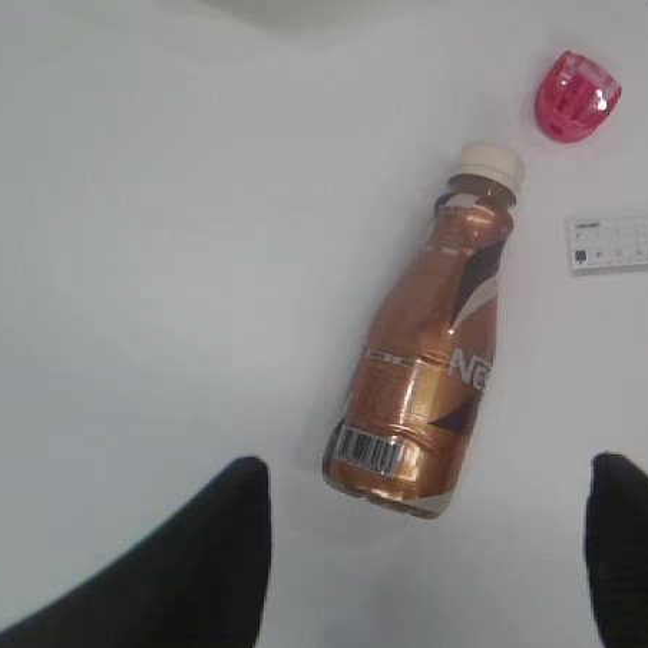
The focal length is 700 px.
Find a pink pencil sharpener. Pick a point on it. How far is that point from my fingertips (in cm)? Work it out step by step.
Where the fingertips would meet: pixel (429, 506), depth ≈ 12.0 cm
Pink pencil sharpener: pixel (577, 96), depth ≈ 35.0 cm
Forward = object depth − fingertip depth = 35.0 − 12.0 = 23.0 cm
Right of the fingertips ≈ 7.7 cm
Down from the fingertips ≈ -14.3 cm
Straight-line distance = √(forward² + right² + down²) = √(23.0² + 7.7² + (-14.3)²) = 28.2 cm
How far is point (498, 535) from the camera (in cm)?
33.7
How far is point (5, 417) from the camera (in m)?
0.314
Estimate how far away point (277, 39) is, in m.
0.349
